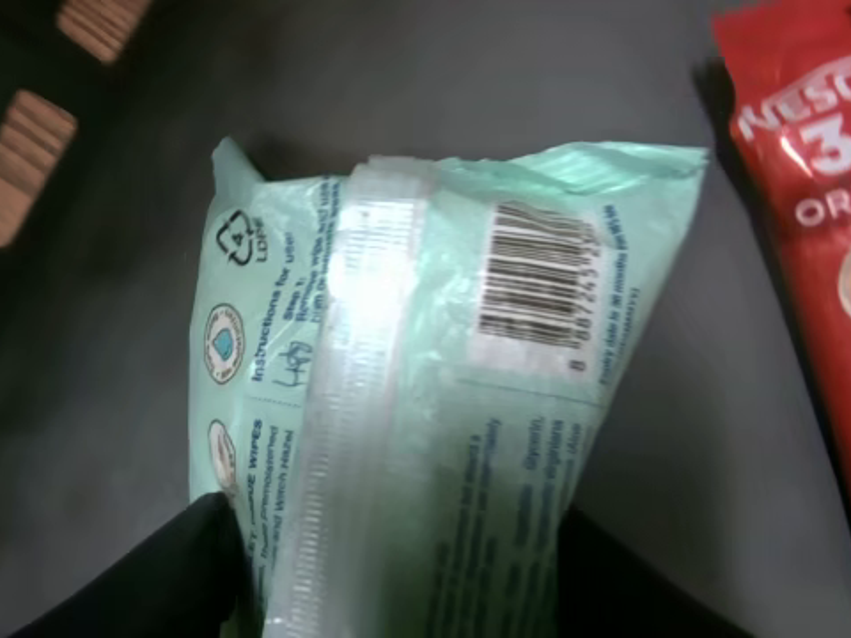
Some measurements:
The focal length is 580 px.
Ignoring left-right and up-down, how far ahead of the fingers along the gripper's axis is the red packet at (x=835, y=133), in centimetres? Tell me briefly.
Close to 2.7 centimetres.
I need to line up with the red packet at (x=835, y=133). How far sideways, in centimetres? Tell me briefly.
My estimate is 7.5 centimetres right.
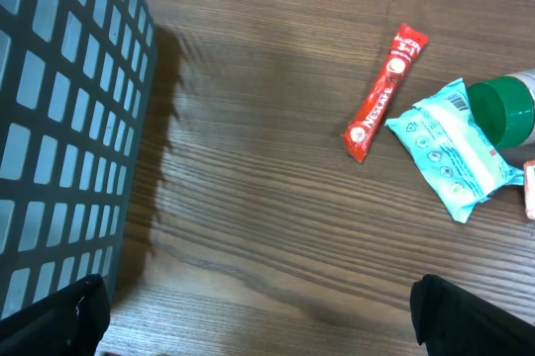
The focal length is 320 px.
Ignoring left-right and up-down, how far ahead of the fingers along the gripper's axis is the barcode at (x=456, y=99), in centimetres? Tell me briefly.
Close to 23.1 centimetres.
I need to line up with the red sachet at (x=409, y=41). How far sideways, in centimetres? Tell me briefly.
My estimate is 15.2 centimetres right.
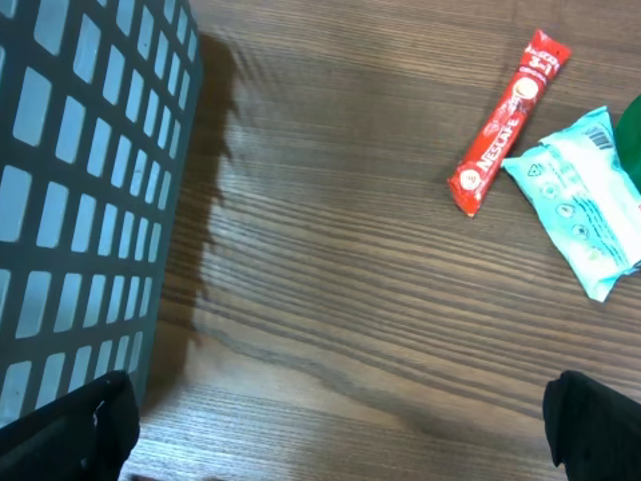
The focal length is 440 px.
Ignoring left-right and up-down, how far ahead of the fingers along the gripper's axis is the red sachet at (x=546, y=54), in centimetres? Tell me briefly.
Close to 29.3 centimetres.
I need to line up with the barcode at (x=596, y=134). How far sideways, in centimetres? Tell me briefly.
My estimate is 17.5 centimetres right.
